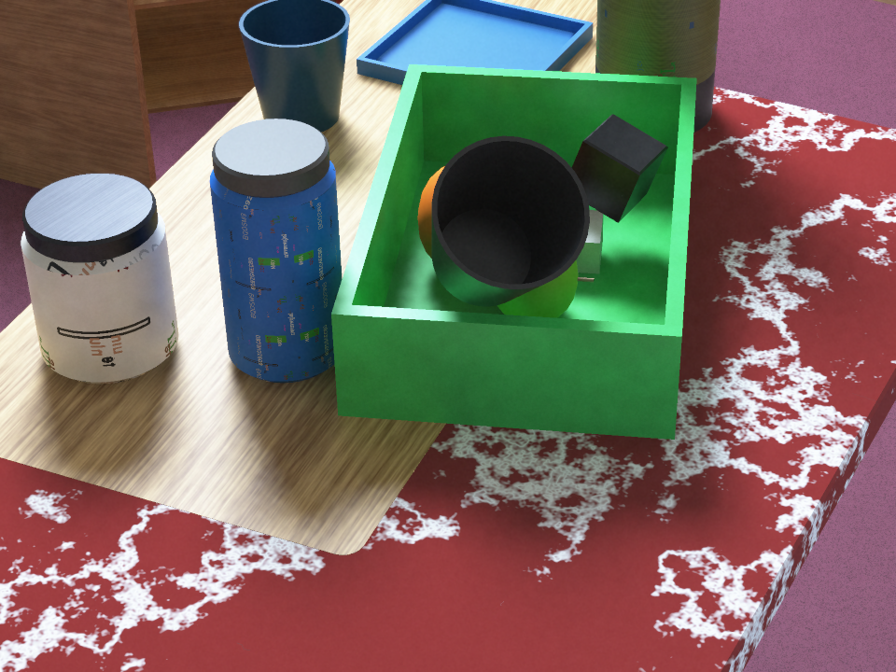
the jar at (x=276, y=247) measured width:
7.2 cm
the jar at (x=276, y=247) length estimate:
16.0 cm
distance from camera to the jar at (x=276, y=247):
108.6 cm
